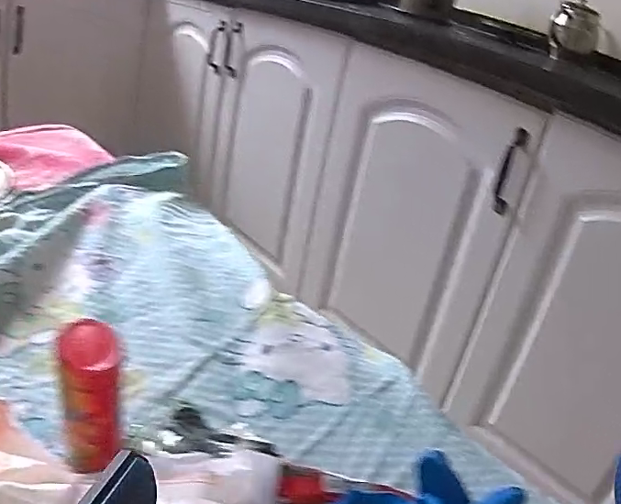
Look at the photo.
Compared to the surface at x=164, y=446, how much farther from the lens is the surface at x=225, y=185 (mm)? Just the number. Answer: 1081
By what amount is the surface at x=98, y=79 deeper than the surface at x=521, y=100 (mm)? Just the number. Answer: 764
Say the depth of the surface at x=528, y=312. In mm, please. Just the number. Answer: 773
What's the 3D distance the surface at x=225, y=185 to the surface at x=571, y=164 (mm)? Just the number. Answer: 859
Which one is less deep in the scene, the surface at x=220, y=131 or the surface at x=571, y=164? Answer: surface at x=571, y=164
